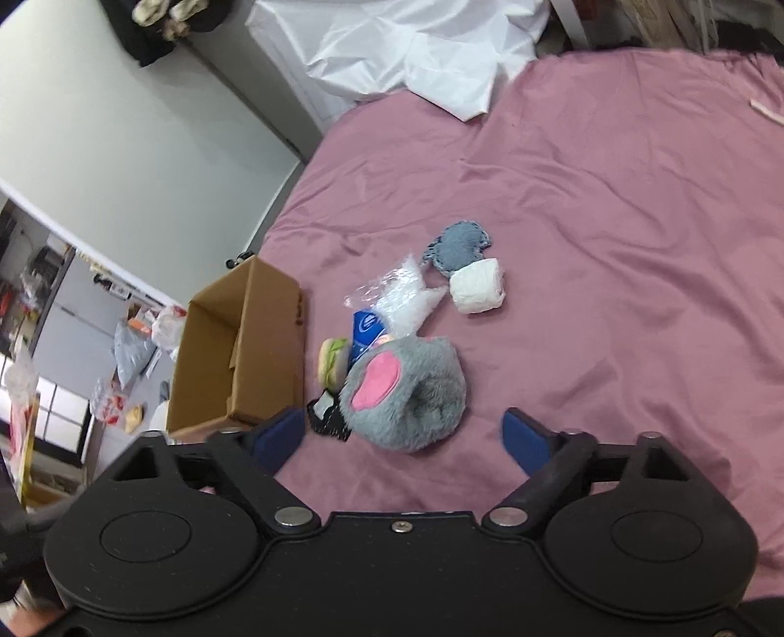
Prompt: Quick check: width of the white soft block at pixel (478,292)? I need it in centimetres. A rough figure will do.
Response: 5 centimetres, roughly.

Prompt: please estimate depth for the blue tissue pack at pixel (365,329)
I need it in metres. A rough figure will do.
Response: The depth is 0.35 metres.

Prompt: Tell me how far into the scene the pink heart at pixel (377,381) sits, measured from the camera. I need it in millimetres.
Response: I'd estimate 259 millimetres.

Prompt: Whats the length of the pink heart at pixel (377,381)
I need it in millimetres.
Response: 45 millimetres end to end.

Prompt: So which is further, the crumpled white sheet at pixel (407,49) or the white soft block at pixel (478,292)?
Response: That would be the crumpled white sheet.

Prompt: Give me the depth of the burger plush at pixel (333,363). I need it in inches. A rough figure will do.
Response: The camera is 13 inches from the burger plush at pixel (333,363).

